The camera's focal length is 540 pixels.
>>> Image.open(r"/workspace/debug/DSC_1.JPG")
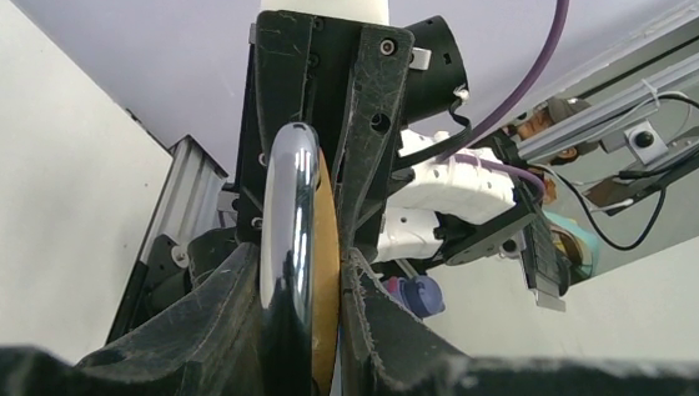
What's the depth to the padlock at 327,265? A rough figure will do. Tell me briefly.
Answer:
Roughly 5 in from the viewpoint.
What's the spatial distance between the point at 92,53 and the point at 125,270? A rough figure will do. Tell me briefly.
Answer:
approx 13 in
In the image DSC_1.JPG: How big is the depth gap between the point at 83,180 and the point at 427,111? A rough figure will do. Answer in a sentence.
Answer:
That's about 10 in.
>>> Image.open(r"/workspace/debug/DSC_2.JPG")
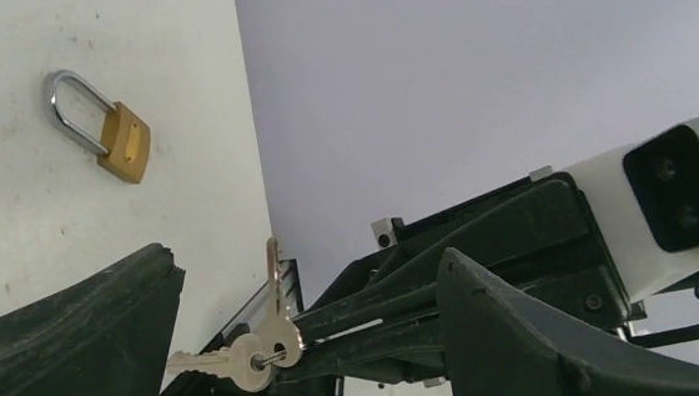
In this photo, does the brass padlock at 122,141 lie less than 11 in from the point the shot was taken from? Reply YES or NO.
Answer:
NO.
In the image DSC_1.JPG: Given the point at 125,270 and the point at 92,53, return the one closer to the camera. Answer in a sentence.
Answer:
Pretty sure it's the point at 125,270.
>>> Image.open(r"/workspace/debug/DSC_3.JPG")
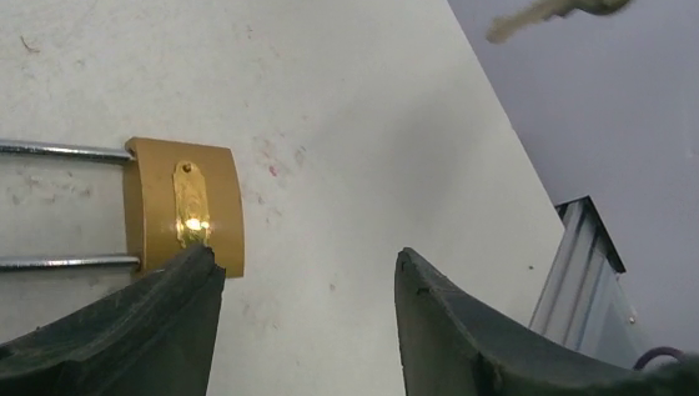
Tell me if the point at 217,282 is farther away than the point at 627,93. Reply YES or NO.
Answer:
NO.
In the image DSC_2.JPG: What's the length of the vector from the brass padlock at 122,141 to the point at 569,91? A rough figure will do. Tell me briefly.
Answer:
Approximately 23 in.
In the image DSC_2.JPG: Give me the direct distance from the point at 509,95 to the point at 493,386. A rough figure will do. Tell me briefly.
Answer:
Estimated: 28 in.
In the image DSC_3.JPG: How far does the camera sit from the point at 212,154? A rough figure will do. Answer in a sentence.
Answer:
The depth is 9 in.
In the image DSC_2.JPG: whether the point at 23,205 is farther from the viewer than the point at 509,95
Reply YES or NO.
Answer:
NO.
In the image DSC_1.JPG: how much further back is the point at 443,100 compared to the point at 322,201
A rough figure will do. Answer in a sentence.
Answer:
Depth difference is 8 in.
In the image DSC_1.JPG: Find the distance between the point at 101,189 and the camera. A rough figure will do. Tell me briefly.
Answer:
Roughly 24 in from the viewpoint.
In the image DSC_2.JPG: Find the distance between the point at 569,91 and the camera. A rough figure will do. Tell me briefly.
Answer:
Looks like 29 in.
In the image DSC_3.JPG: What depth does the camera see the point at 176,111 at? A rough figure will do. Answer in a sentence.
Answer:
I'd estimate 9 in.
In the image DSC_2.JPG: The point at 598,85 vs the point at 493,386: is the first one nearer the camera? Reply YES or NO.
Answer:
NO.
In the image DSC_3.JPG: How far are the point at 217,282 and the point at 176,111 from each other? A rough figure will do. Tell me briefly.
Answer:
About 5 in.
